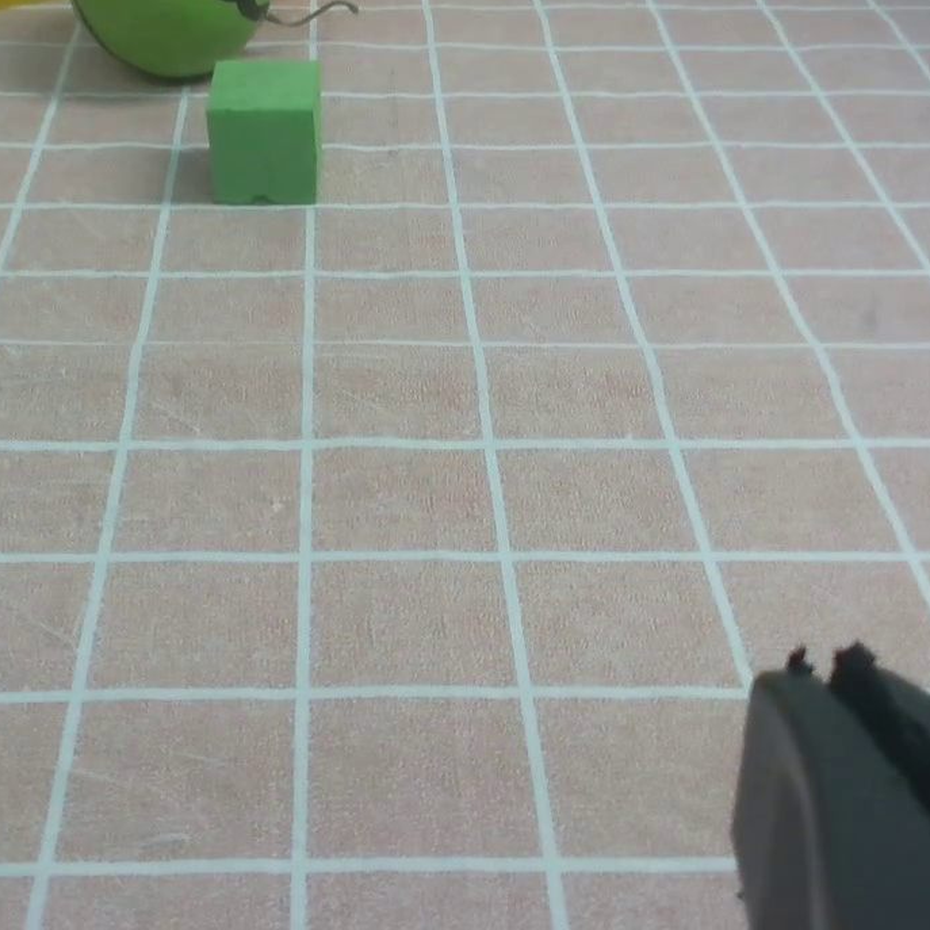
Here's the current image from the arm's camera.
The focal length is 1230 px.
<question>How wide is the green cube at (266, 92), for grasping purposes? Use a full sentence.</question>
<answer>The green cube at (266, 92) is approximately 3.5 centimetres in width.</answer>
